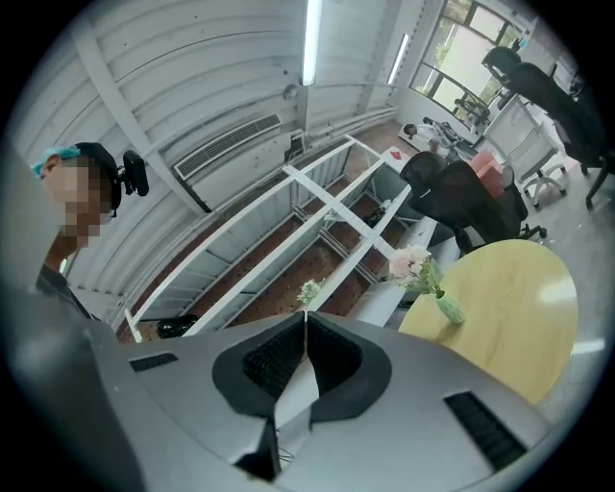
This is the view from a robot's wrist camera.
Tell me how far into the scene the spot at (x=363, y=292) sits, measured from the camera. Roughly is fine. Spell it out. One hundred fifty-four centimetres
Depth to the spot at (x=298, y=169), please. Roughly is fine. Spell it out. Two hundred twelve centimetres
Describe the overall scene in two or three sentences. A wide, round camera view shows a bright indoor workspace with pale ridged walls, long ceiling lights and a window. A wooden-topped table with a vase of flowers stands on the right, near several office chairs, and a white frame structure fills the middle. A person wearing headgear is at the left edge, their face blurred out.
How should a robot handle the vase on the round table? Grip the body of the vase gently and keep it upright, so that the blooms aren't crushed and it doesn't tip over.
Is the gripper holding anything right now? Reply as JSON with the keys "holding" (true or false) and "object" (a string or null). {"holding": false, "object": null}
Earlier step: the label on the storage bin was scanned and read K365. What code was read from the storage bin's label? The code read from the storage bin's label was K365.
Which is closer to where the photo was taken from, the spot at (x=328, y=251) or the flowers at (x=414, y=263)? The flowers at (x=414, y=263)
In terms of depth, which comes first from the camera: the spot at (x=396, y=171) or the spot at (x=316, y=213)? The spot at (x=316, y=213)
